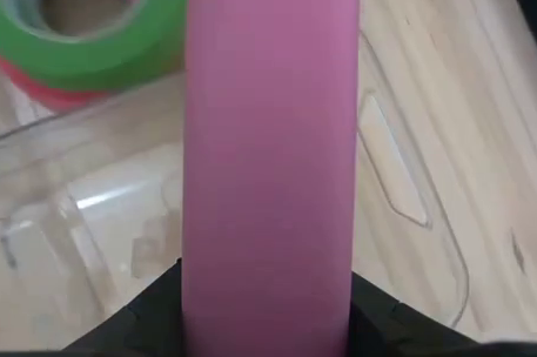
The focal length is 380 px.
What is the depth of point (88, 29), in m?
0.28
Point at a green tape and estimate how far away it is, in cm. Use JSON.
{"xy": [106, 60], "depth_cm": 20.3}
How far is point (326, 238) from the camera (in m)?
0.07
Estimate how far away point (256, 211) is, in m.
0.07
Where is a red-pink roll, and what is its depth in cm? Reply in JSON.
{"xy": [270, 41], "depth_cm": 6.2}
